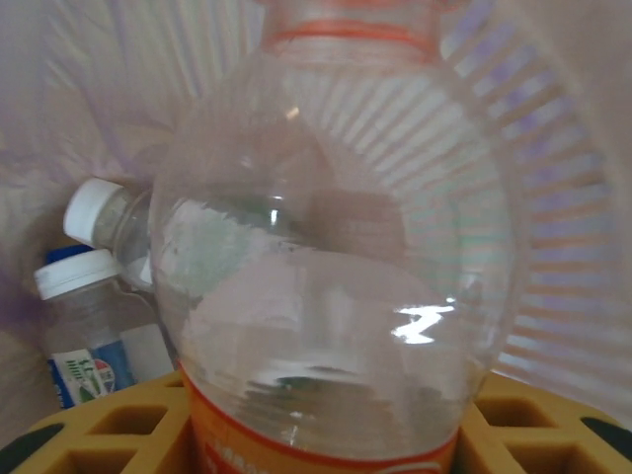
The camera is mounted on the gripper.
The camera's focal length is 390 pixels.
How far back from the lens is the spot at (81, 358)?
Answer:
0.21 m from the camera.
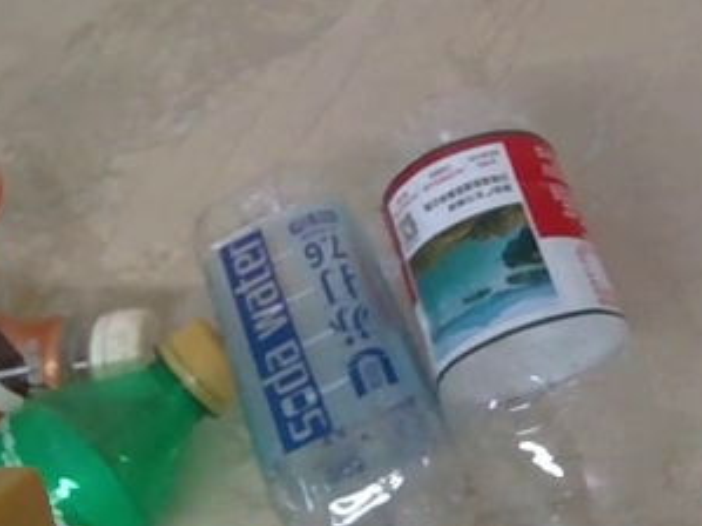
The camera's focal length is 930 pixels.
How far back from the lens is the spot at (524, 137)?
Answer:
0.29 m from the camera.
